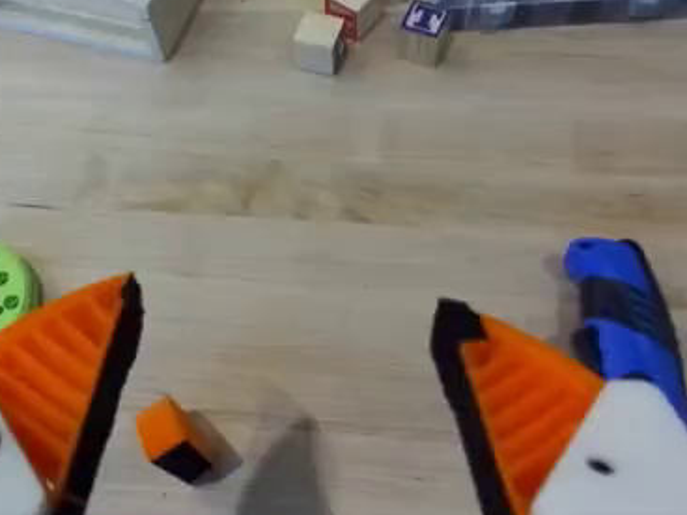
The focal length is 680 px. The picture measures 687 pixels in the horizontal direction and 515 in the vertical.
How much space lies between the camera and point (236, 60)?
509 millimetres

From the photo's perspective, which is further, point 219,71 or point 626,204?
point 219,71

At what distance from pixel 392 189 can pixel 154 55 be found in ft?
0.69

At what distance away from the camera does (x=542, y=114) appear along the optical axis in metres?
0.48

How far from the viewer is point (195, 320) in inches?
16.51

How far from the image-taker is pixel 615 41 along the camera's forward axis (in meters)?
0.51

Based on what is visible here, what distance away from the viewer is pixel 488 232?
1.461 ft

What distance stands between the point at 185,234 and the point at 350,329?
12.7cm

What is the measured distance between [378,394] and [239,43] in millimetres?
286

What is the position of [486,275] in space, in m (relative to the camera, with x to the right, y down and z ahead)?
(0.087, 0.011, 0.432)

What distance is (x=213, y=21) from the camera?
0.53m

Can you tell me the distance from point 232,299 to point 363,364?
9.1 cm

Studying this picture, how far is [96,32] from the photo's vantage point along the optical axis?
20.13 inches

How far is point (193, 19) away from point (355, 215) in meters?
0.22

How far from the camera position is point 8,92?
0.50m

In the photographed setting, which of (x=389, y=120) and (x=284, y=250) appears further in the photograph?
(x=389, y=120)

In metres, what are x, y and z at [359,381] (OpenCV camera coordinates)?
(0.009, 0.073, 0.403)

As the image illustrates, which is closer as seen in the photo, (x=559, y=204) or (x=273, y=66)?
(x=559, y=204)

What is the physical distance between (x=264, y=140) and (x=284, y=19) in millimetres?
113

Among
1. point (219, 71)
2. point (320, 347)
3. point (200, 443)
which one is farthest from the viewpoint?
point (219, 71)

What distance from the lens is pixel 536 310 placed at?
1.385ft

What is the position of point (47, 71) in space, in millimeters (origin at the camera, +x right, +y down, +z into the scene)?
(-227, -143, 507)

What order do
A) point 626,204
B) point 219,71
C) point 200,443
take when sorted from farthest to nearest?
1. point 219,71
2. point 626,204
3. point 200,443
